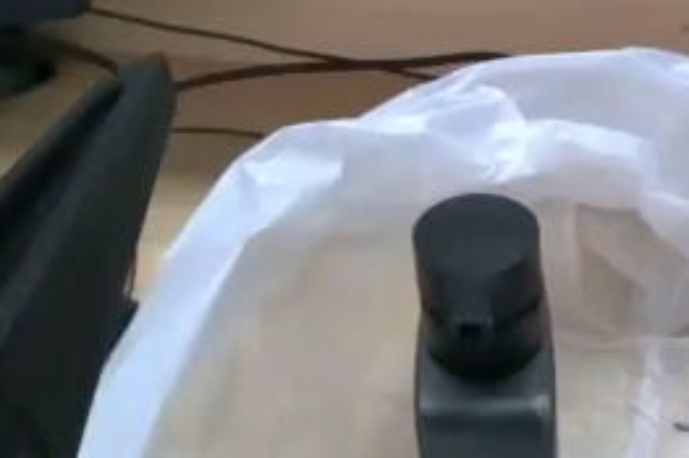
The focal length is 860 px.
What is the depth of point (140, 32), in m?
0.598
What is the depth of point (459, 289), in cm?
20.0
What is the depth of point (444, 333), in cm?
20.6
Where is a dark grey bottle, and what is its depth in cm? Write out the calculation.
Location: (485, 331)
Edges: (418, 372), (551, 367)
Apparent size = √((551 - 418)² + (372 - 367)²) = 133 px
Actual size ≈ 3.4 cm
Depth = focal length · actual size / apparent size = 860 · 3.4 / 133 = 22.0 cm
